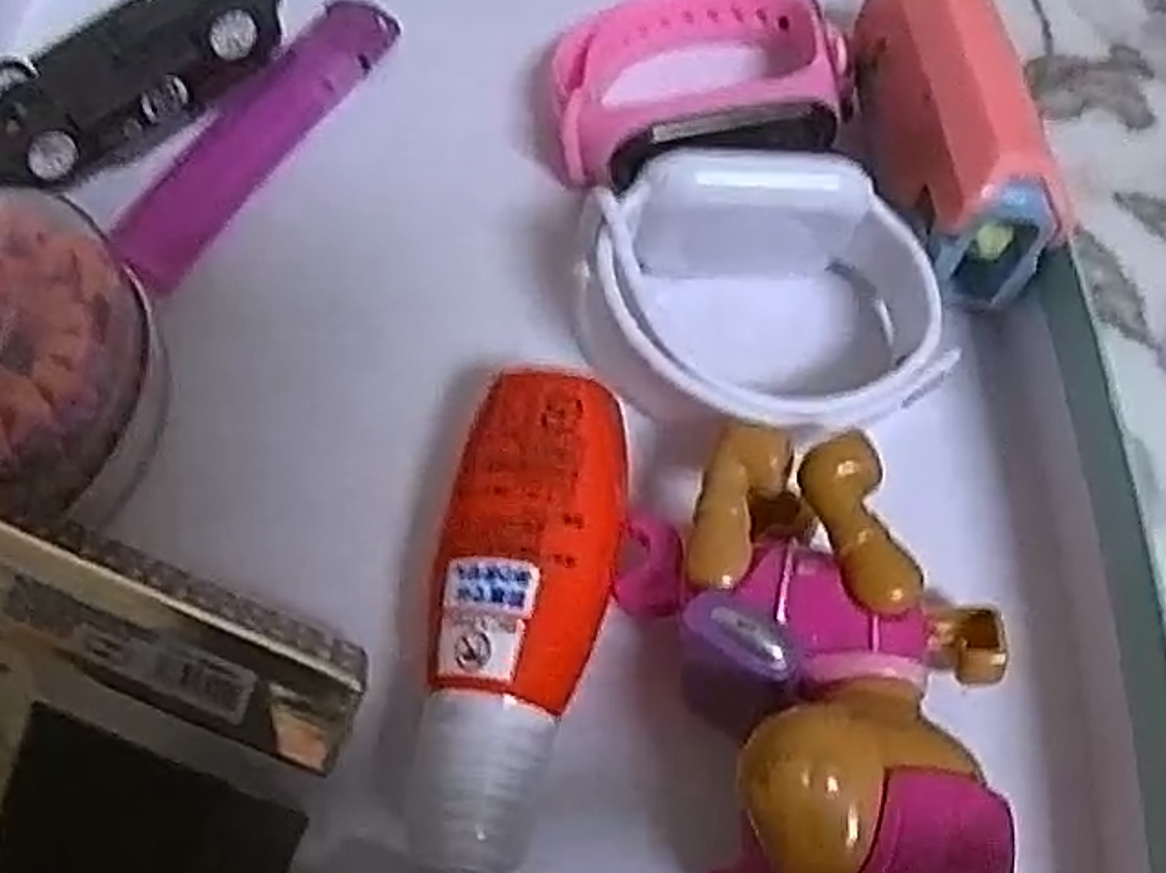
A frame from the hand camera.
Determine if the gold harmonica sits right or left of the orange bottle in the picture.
Left.

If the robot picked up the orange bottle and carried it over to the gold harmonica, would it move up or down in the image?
Down.

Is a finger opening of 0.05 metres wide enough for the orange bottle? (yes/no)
Yes.

